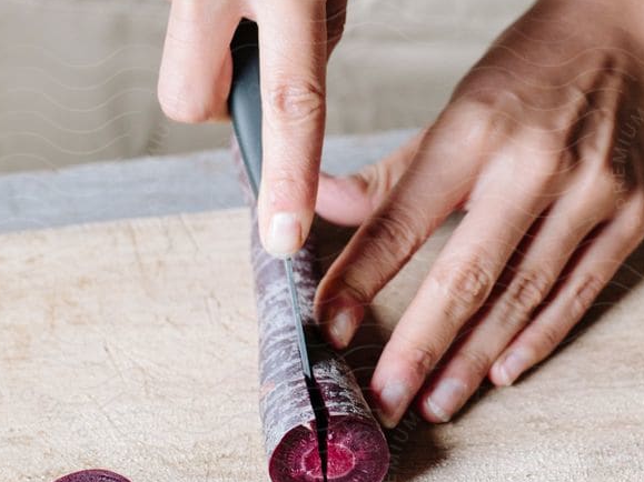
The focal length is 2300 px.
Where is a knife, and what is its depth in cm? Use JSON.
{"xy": [255, 149], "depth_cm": 77.2}
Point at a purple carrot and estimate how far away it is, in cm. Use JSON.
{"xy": [298, 409], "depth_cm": 73.4}
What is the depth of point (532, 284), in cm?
79.9
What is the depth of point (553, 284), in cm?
80.7
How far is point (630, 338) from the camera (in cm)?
80.1
